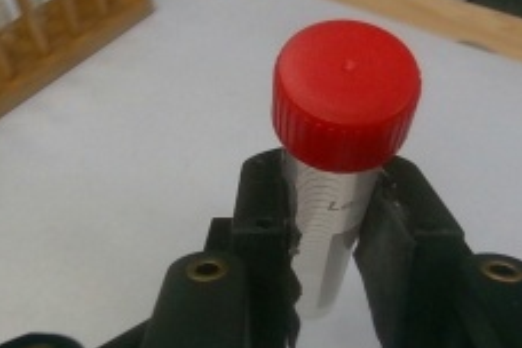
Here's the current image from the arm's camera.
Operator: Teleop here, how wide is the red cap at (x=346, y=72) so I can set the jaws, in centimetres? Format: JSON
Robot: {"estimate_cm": 1.9}
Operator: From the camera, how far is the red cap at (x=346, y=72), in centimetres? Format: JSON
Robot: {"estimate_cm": 6.5}
